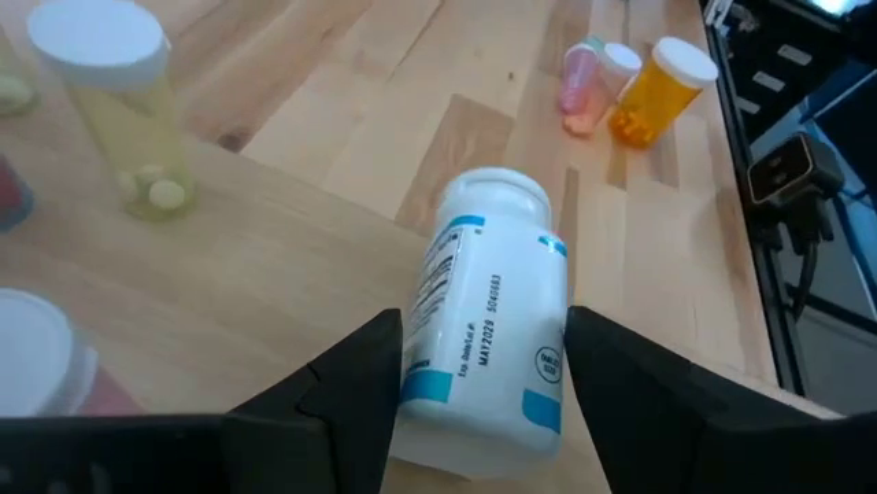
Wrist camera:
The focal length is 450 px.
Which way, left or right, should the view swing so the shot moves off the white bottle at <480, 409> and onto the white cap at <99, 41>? Left.
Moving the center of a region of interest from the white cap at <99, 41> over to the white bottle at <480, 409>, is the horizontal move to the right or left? Right.
